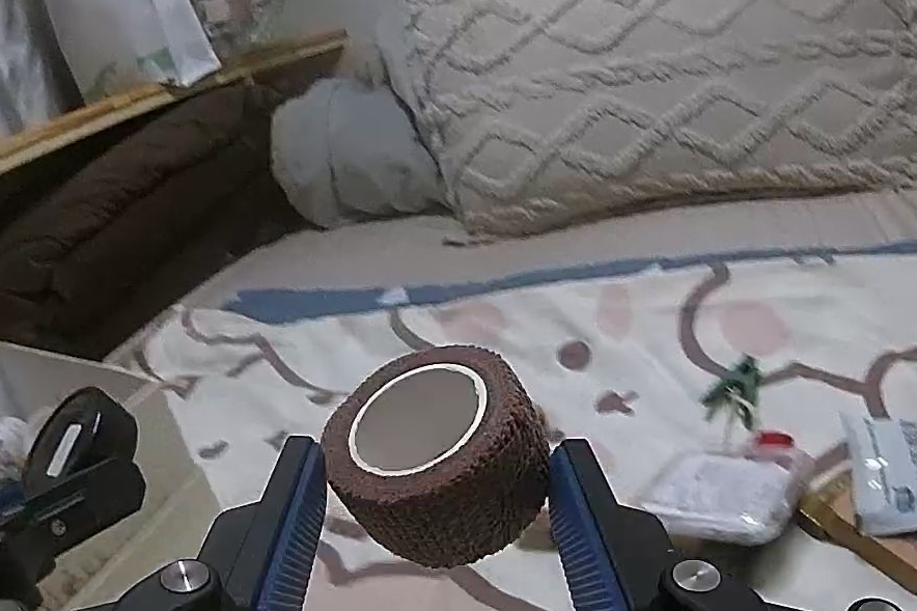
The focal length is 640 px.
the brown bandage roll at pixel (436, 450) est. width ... 4.0 centimeters
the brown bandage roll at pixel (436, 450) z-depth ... 11.5 centimeters
